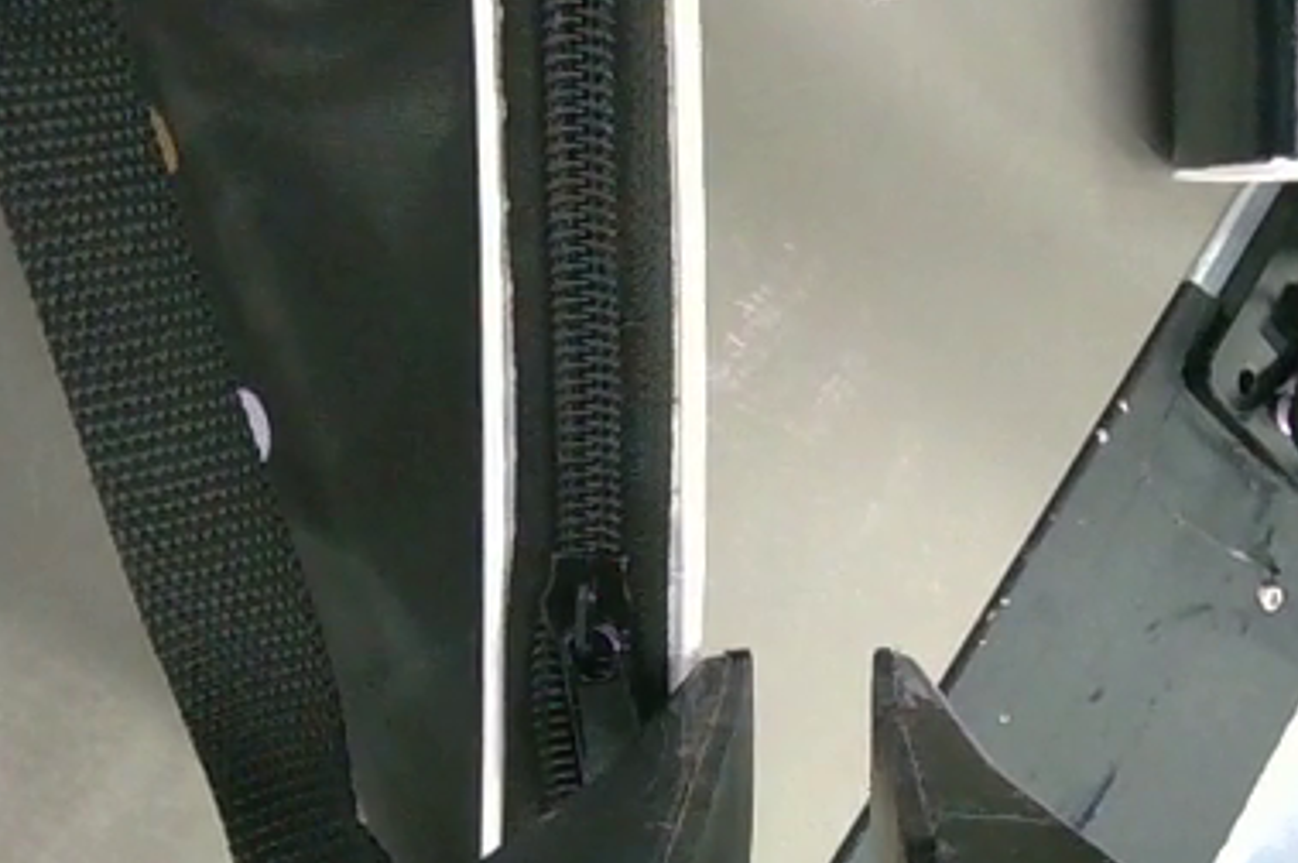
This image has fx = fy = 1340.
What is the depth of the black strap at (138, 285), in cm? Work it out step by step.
Real size ≈ 1.6 cm
Edge pixels: (43, 319), (192, 267)
Size in the image = √((192 − 43)² + (319 − 267)²) = 158 px
Distance = focal length × real size / size in the image = 1340 × 1.6 / 158 = 13.6 cm
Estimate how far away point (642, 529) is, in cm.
13.9
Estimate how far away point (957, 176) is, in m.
0.31
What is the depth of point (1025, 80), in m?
0.32
